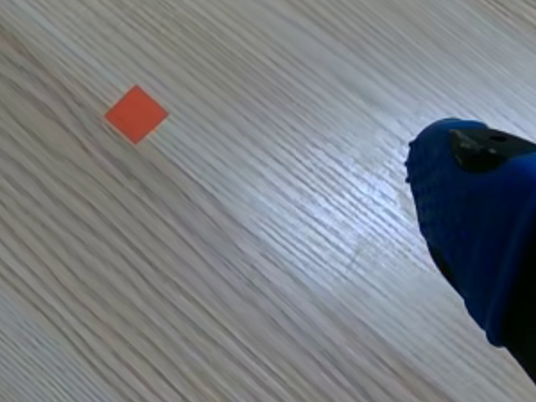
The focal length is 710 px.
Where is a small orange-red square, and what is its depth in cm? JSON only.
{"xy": [135, 115], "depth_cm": 30.3}
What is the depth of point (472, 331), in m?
0.290
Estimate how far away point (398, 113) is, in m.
0.319
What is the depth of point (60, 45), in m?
0.309
